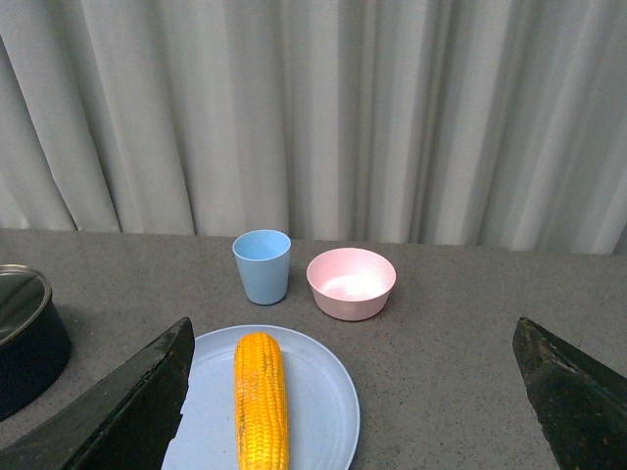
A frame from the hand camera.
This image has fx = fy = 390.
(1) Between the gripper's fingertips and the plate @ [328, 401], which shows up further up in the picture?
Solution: the gripper's fingertips
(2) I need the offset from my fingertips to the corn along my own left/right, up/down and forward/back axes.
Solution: left 2.2 inches, down 8.9 inches, forward 5.9 inches
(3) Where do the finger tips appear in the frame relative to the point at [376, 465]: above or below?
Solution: above
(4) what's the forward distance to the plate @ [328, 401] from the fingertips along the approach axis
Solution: 7.1 inches
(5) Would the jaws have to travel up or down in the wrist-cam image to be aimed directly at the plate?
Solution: down
